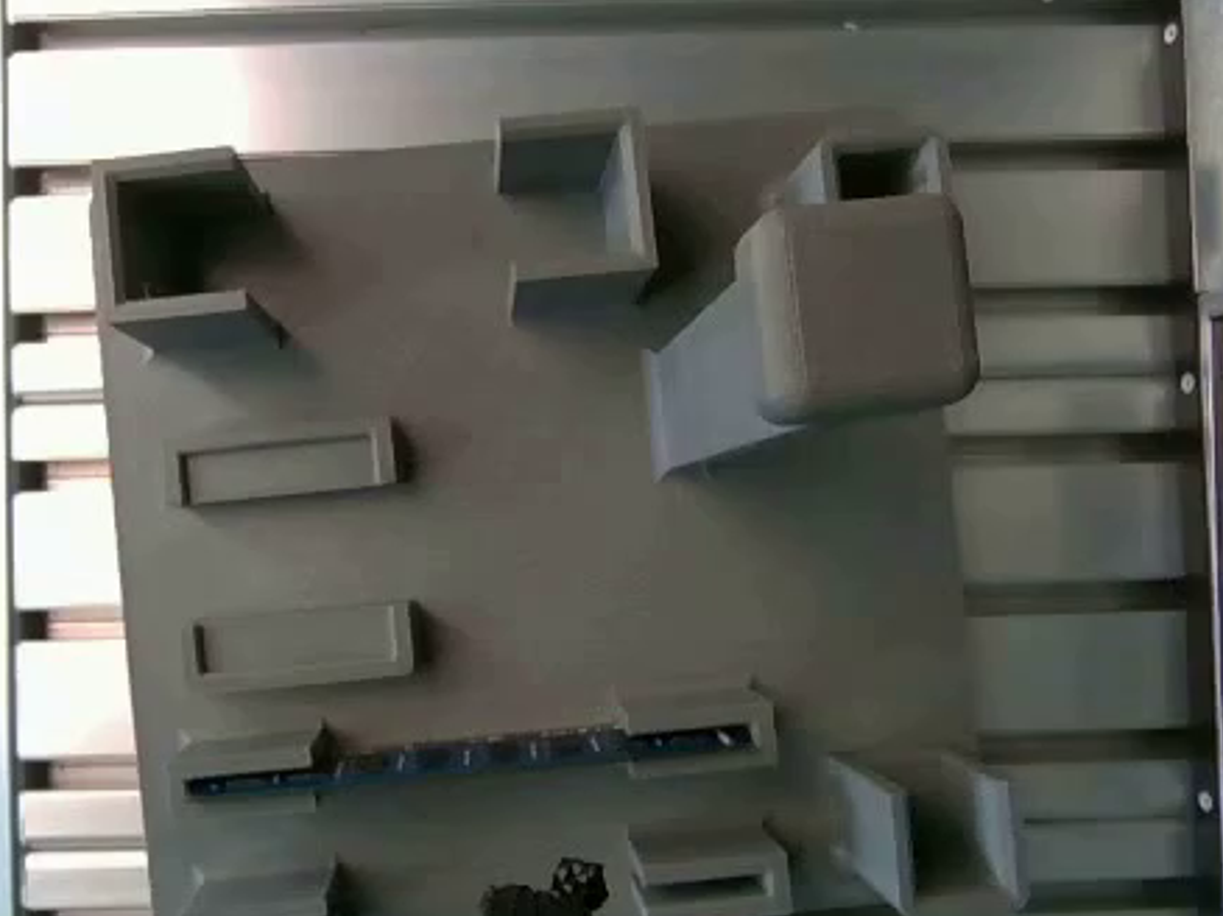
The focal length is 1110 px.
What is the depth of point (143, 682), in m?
0.286
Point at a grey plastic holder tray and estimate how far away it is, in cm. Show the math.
Pixel: (450, 652)
Edge pixels: (123, 571), (946, 494)
Apparent size = √((946 − 123)² + (571 − 494)²) = 827 px
Physical size ≈ 21.4 cm
Distance = focal length × physical size / apparent size = 1110 × 21.4 / 827 = 28.7 cm
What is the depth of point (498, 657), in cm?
28.5
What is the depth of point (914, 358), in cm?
14.7
